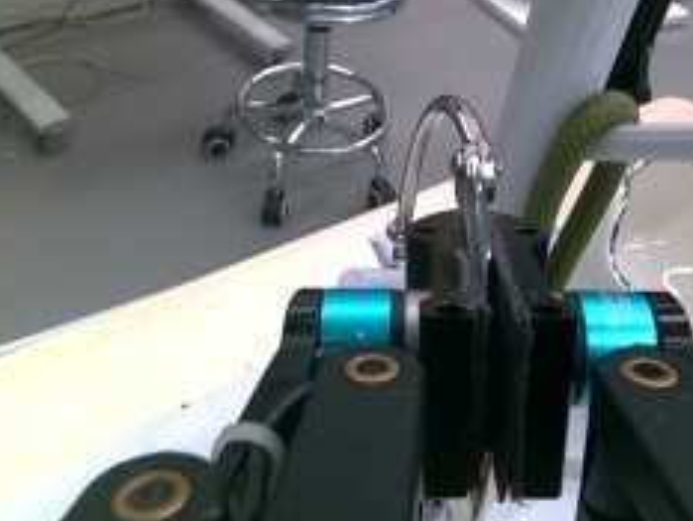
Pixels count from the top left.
What is the distance between the camera and the white post at [587, 16]? Reply in plain English. -> About 120 mm.
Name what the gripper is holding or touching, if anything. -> A curved, shiny metal object
what is the distance from camera to the spot at pixel [162, 436] minus the distance to the spot at pixel [688, 439]
Reply in plain English. -> It's 232 mm farther away.
how far past the spot at pixel [667, 275] is the spot at pixel [349, 4], depth-wise
Reply in plain English. -> Approximately 702 mm.
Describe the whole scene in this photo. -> A black robot gripper with bright blue cylindrical parts is in the foreground, with a curved, shiny metal object between its jaws. Below it is a pale surface with a light wood-coloured edge, and a green rope-like loop hangs by a pale post on the right. In the background, a chrome stool on casters stands on a grey floor.
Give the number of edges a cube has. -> Twelve
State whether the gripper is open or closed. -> Nearly closed, gripping a metal object
How far back from the lens is the spot at pixel [367, 302]? Reply in plain English. -> The depth is 89 mm.
